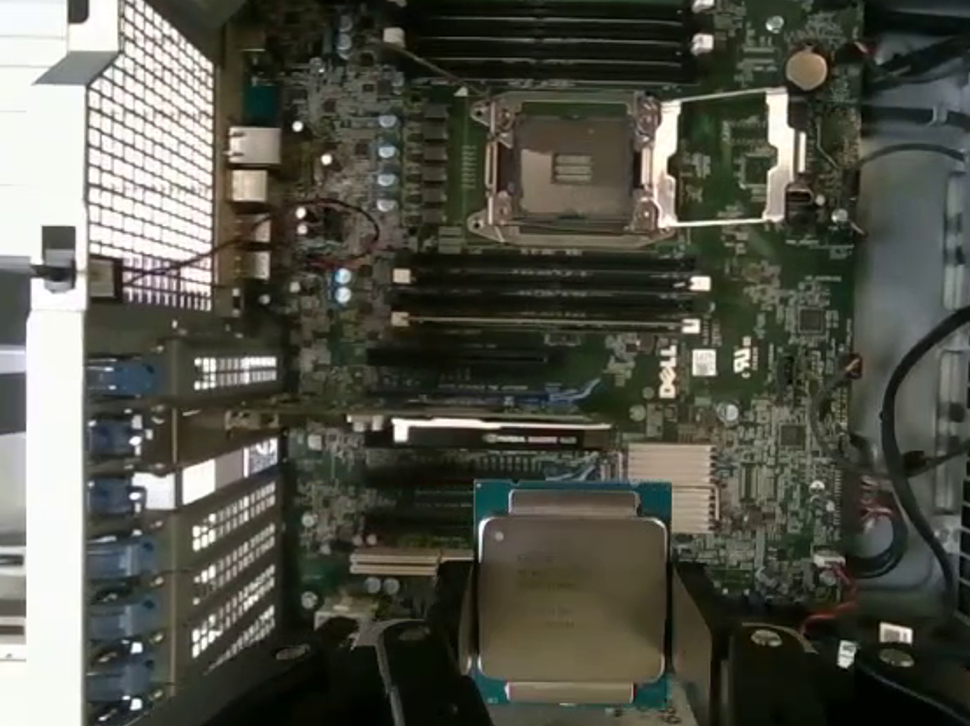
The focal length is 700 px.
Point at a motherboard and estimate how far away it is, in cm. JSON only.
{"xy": [565, 262], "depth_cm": 34.4}
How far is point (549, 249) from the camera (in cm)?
34.6
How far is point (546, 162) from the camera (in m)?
0.343
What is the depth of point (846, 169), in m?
0.345
